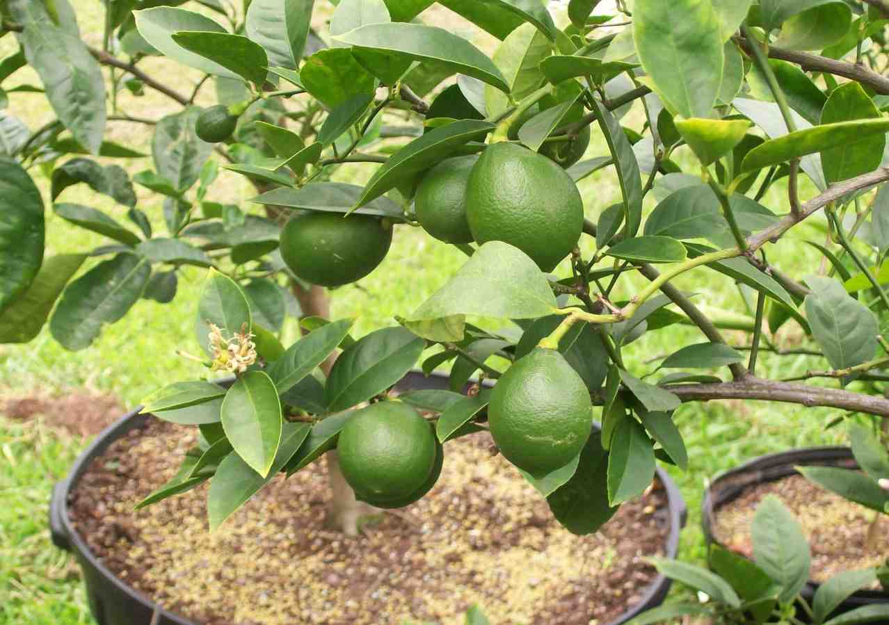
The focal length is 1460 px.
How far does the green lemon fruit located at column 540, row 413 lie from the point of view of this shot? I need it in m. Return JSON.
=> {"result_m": 0.736}
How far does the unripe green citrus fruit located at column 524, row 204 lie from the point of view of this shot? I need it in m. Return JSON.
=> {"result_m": 0.754}
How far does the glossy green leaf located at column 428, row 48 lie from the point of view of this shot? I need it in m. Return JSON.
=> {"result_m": 0.748}
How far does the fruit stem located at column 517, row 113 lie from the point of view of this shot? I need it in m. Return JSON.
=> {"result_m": 0.793}
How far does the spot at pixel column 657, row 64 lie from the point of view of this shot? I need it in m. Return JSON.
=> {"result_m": 0.717}
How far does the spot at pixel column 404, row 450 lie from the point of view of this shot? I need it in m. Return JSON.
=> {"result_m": 0.859}
